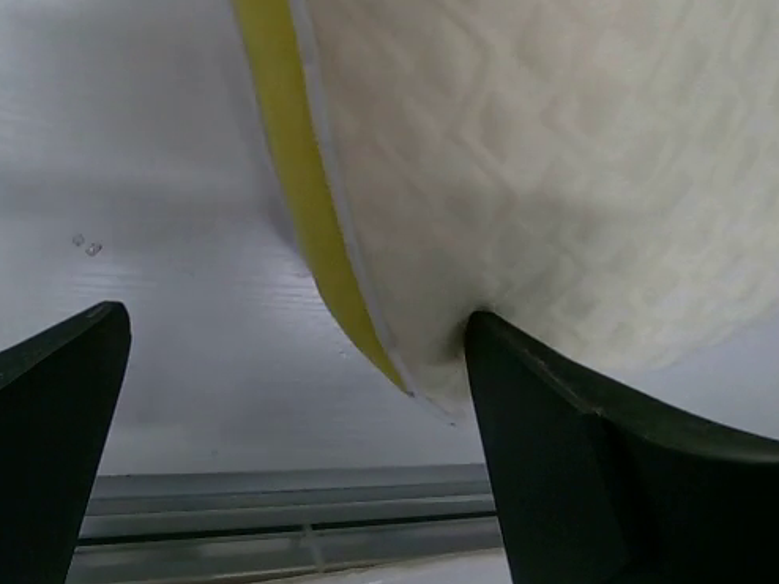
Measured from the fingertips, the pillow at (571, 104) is 8 cm away.
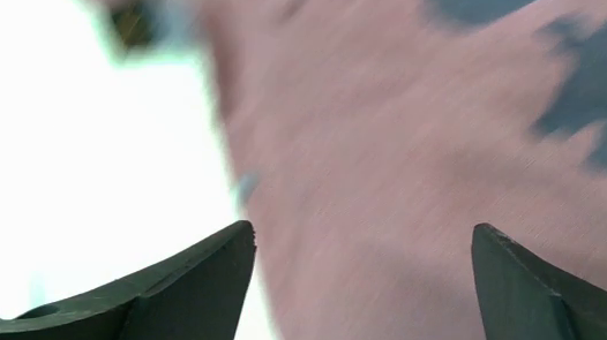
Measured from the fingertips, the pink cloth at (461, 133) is 12 cm away.
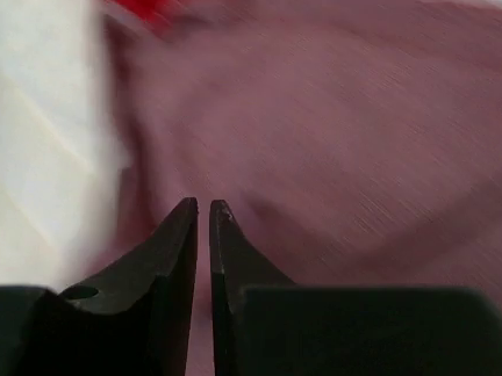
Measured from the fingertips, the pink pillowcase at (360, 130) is 7 cm away.
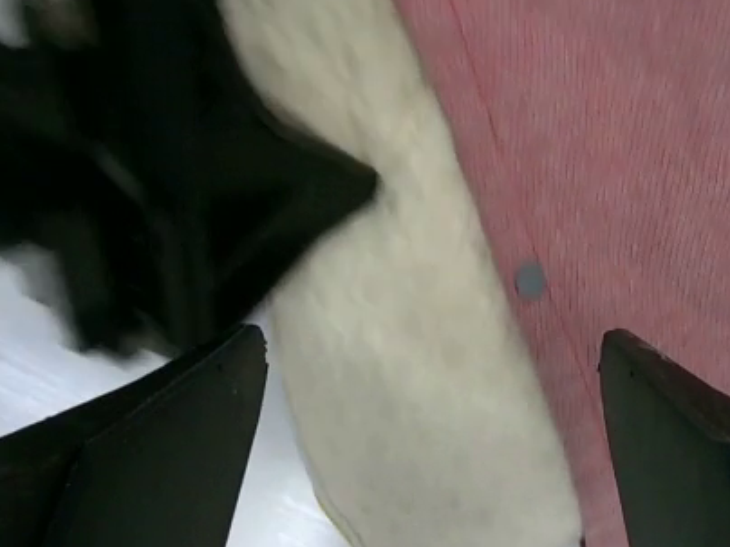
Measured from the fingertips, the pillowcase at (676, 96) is 14 cm away.
